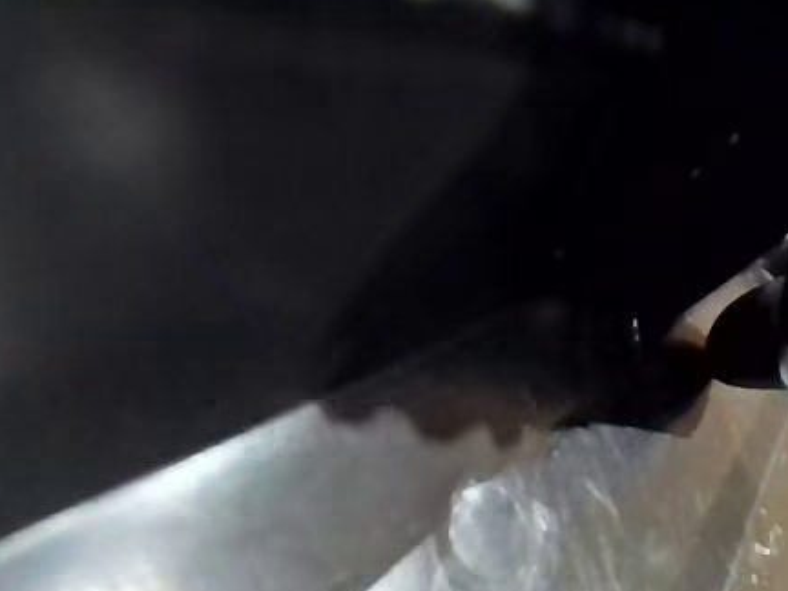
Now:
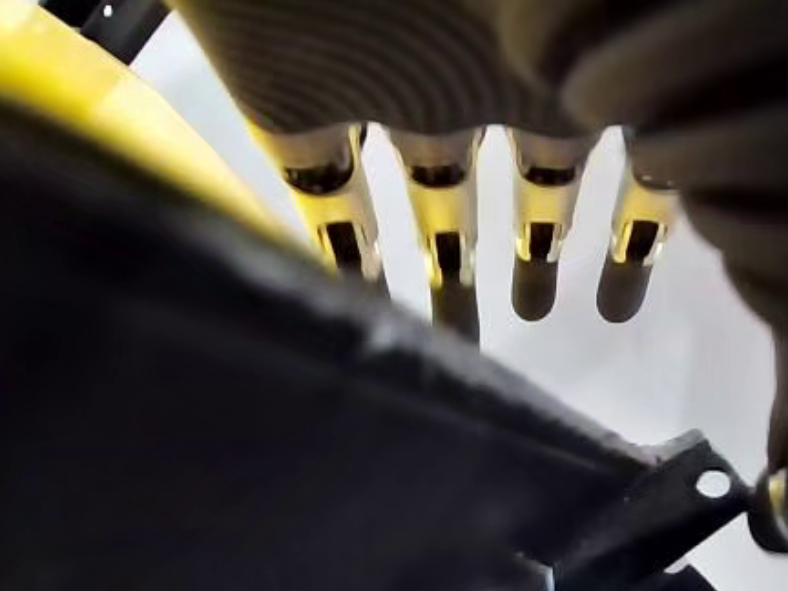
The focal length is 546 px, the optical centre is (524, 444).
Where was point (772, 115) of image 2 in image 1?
on the gripper
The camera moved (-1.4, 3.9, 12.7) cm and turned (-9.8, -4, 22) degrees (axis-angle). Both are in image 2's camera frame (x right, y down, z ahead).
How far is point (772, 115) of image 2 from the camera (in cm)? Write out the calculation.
In image 1: it moves with the camera, so can't triangulate
Depth by eye ≈ 4.8 cm
